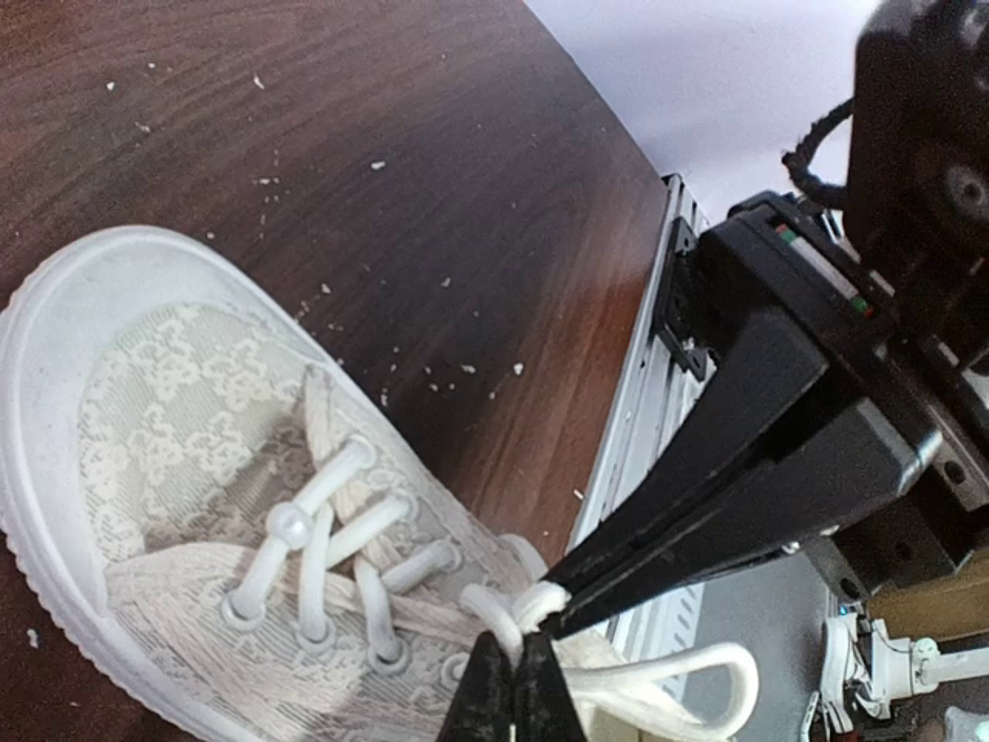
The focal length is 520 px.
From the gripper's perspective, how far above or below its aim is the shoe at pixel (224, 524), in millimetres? Go 16 mm up.
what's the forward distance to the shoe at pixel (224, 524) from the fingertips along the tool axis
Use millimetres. 17 mm from the fingertips.
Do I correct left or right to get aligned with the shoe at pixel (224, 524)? Pretty sure it's left.
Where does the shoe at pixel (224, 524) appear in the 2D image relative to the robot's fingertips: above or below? The shoe at pixel (224, 524) appears above the robot's fingertips in the 2D image.
